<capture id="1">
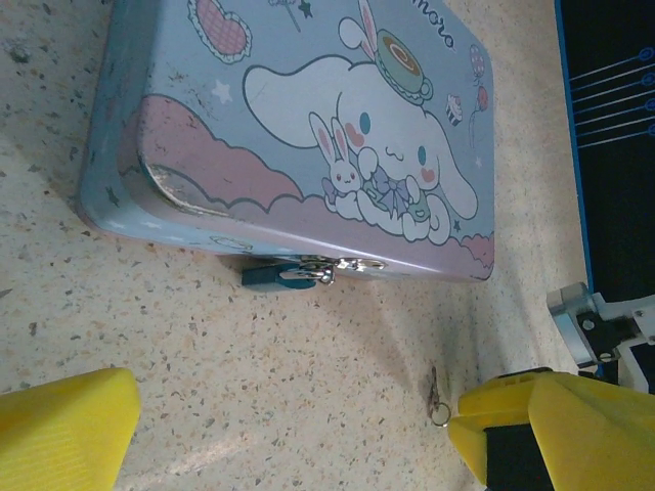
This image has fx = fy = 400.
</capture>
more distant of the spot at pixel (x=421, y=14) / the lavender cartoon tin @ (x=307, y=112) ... The spot at pixel (x=421, y=14).
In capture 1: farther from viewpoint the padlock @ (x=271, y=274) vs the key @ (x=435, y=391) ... The key.
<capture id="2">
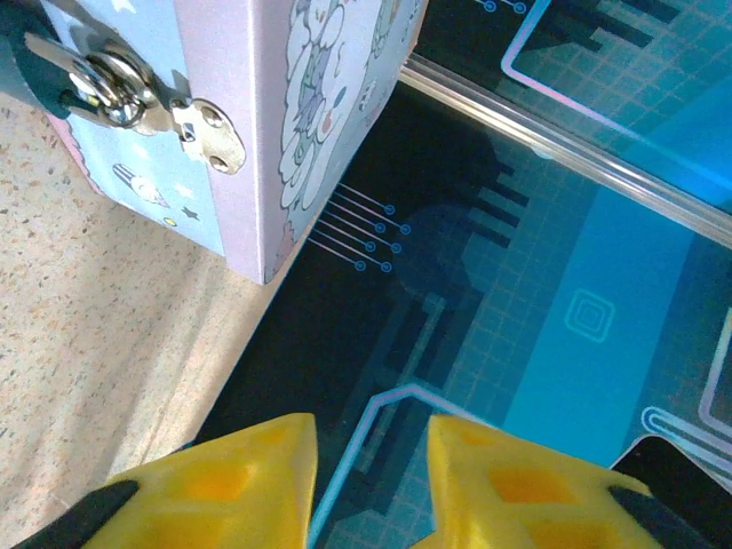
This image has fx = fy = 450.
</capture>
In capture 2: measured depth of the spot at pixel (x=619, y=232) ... 79 cm.
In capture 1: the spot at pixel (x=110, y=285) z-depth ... 15 cm.
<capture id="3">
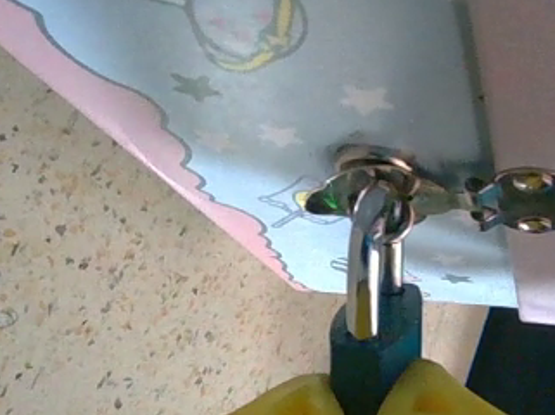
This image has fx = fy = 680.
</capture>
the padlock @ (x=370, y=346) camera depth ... 9 cm.
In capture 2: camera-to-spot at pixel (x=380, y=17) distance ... 13 cm.
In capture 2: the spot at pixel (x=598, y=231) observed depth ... 79 cm.
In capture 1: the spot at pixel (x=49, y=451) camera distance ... 7 cm.
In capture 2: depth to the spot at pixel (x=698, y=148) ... 70 cm.
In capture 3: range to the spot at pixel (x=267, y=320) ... 25 cm.
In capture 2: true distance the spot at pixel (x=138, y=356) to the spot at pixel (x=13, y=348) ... 12 cm.
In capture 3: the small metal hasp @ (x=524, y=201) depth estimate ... 9 cm.
